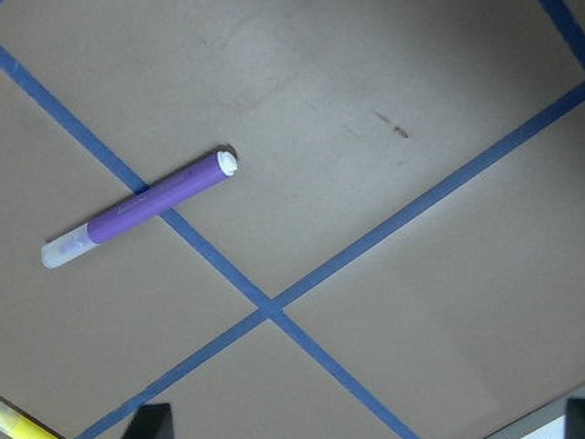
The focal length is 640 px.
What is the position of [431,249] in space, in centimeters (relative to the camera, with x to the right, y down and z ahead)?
(8.6, 1.8, 39.3)

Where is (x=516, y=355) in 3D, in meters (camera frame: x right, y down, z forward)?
(0.152, 0.092, 0.434)

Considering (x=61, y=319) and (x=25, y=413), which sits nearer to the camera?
(x=61, y=319)

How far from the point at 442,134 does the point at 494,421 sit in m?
0.23

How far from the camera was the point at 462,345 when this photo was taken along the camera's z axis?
430 mm

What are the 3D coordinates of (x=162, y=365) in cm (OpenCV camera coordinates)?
(-8.8, 9.8, 44.4)

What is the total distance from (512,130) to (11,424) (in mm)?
389

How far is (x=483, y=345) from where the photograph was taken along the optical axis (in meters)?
0.43

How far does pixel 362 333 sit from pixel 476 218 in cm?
10.9

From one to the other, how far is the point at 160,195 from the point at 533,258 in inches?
9.04

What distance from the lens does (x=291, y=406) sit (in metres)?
0.46

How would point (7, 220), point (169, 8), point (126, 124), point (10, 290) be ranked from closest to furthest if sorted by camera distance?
point (169, 8) → point (126, 124) → point (7, 220) → point (10, 290)

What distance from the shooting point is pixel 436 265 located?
0.40 metres

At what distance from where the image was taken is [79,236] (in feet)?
1.25

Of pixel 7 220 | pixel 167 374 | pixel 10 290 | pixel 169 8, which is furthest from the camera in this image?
pixel 167 374

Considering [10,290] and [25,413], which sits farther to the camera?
[25,413]

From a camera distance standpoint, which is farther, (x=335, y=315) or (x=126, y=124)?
(x=335, y=315)

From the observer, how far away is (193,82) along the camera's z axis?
344 millimetres

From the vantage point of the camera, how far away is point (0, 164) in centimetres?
37.1

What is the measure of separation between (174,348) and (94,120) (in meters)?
0.17

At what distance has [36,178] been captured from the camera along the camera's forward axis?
0.38 meters

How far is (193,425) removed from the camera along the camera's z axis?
0.47 m

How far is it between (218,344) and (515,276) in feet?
0.65
